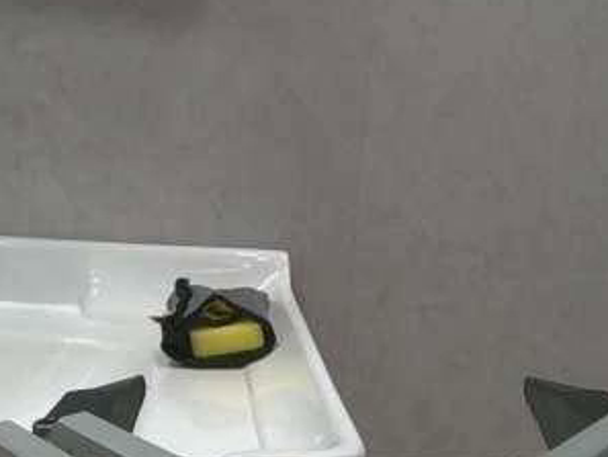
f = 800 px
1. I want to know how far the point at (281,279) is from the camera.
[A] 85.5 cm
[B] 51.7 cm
[A] 85.5 cm
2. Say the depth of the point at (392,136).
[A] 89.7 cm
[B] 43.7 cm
[A] 89.7 cm
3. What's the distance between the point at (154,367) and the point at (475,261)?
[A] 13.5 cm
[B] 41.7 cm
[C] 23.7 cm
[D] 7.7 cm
[B] 41.7 cm
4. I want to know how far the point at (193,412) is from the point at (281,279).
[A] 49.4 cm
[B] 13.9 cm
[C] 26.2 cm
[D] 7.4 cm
[C] 26.2 cm
